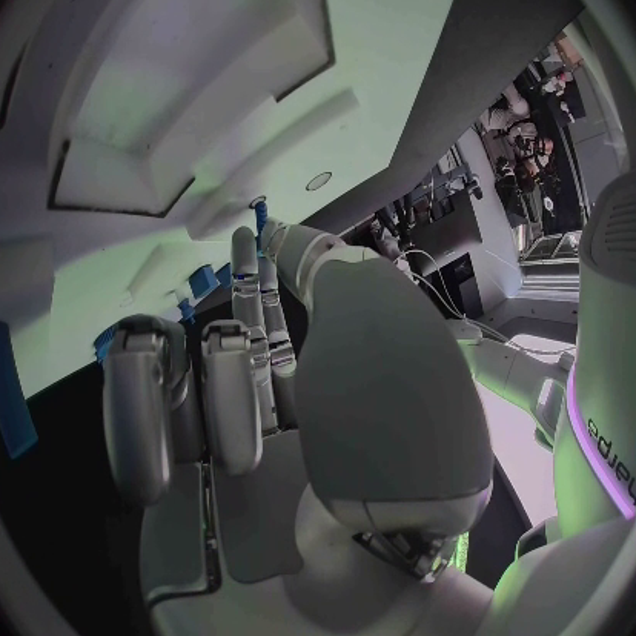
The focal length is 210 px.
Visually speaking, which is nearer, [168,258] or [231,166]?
[231,166]

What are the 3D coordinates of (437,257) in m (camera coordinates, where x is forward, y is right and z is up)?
(1.274, 0.830, 0.331)

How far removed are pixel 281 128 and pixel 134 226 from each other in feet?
0.260

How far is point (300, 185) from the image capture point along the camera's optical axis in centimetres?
13.2

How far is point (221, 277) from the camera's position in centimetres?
19.7

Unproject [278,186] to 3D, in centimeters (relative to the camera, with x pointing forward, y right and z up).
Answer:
(11.7, -2.4, 6.6)

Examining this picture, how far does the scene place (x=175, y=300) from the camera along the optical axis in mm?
211

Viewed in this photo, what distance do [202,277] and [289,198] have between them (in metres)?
0.091

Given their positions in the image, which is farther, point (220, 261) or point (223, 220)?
point (220, 261)

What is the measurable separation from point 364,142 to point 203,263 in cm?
15.2

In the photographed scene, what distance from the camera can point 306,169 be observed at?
11.6cm

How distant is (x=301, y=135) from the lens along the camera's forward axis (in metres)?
0.083

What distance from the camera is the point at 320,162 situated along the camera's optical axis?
11.6 centimetres

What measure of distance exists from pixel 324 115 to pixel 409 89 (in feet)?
0.206

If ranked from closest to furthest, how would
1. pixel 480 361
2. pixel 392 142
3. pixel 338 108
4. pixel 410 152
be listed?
pixel 338 108, pixel 392 142, pixel 410 152, pixel 480 361

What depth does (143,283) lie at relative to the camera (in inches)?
4.49

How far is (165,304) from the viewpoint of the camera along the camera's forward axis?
200mm

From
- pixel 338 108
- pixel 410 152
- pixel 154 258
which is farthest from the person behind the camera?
pixel 410 152

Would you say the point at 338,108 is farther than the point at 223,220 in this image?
No

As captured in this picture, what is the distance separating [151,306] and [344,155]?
21.5 cm

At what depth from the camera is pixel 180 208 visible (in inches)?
3.35

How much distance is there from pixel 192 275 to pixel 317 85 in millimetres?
153

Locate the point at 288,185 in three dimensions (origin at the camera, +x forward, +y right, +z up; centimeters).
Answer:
(12.2, -1.9, 6.9)
